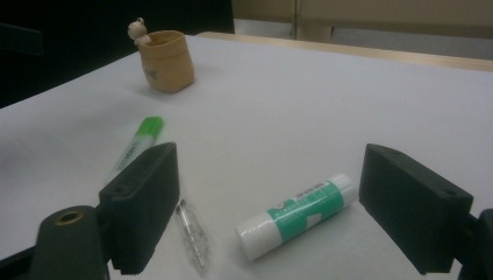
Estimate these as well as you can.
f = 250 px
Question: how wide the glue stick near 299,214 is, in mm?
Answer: 24 millimetres

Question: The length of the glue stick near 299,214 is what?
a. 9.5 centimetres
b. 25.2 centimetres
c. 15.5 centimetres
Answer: a

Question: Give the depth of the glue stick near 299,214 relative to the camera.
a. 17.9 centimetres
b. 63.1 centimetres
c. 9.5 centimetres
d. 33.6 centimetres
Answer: a

